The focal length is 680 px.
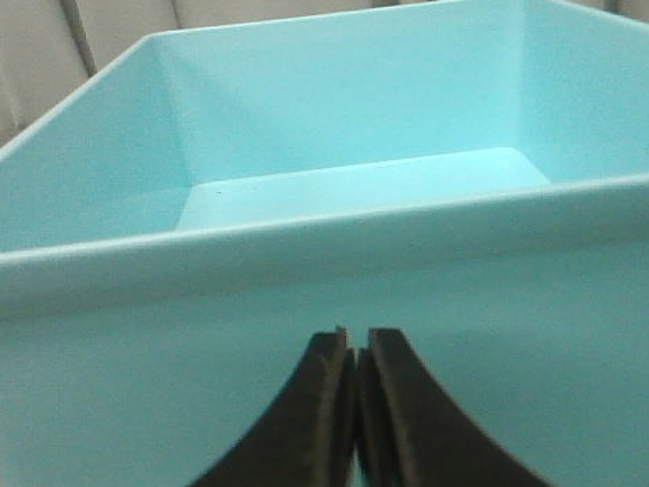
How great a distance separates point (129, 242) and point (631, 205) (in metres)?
0.10

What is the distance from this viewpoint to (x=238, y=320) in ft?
0.49

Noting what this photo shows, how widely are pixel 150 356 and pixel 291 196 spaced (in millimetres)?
269

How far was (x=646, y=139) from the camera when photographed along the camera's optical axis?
0.28 meters

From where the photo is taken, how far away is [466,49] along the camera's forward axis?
0.42 meters

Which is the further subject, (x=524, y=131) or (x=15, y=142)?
(x=524, y=131)

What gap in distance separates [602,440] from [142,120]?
277 millimetres

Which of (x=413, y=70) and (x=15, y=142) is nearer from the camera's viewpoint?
(x=15, y=142)

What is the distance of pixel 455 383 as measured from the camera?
0.16 metres

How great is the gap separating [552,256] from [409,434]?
7.7 centimetres

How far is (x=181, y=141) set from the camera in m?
0.44

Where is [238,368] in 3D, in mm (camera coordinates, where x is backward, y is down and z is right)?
(-156, 28, -19)

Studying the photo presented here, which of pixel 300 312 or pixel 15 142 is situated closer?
pixel 300 312

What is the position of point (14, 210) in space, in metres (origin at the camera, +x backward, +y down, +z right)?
(-0.208, -0.010, -0.092)

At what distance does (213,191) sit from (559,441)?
1.015 ft

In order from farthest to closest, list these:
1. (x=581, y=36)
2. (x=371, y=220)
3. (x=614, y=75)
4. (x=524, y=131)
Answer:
(x=524, y=131)
(x=581, y=36)
(x=614, y=75)
(x=371, y=220)

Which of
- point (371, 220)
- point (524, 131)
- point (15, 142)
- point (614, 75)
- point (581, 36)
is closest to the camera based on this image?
point (371, 220)

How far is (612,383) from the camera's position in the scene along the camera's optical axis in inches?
6.50

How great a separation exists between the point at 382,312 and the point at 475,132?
0.32m

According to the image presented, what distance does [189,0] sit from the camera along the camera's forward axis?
2.085ft

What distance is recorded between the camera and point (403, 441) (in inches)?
3.20

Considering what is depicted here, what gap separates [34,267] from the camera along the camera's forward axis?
0.457 ft

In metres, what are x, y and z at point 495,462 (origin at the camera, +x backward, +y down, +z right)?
(-0.076, 0.024, 0.019)
